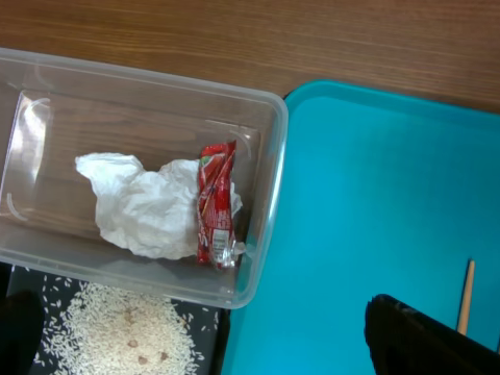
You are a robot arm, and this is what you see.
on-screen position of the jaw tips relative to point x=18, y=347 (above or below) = above
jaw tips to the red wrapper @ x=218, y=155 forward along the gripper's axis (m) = 0.267
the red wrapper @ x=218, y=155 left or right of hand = right
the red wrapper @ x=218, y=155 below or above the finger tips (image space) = above
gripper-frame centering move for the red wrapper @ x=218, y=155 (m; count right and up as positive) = 0.012, -0.056
